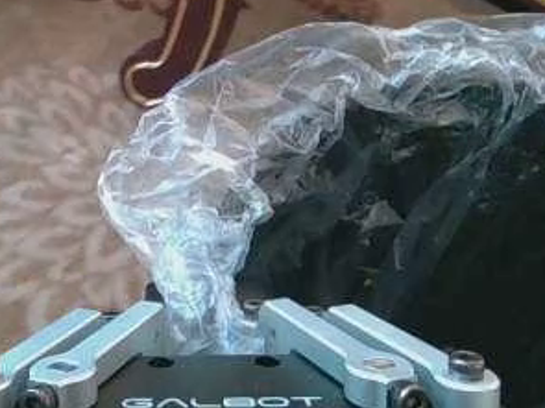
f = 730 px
Q1. How much more depth does pixel column 156, row 85 have than pixel column 65, row 233, in inches? Round it. Answer in JSON.
A1. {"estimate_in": 7}

Q2. What is the depth value of pixel column 98, row 2, in inches? Round it. Answer in JSON.
A2. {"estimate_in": 39}

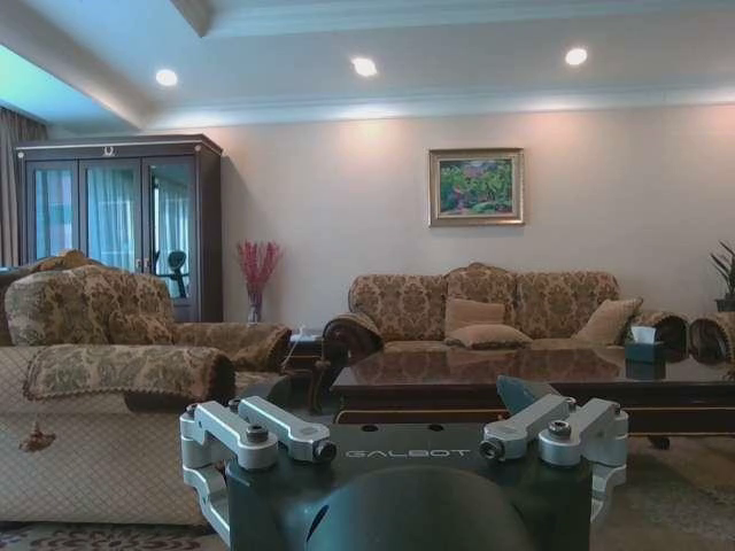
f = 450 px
Q3. What is the depth value of pixel column 54, row 262, in inches? Round it. Answer in JSON.
A3. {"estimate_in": 76}

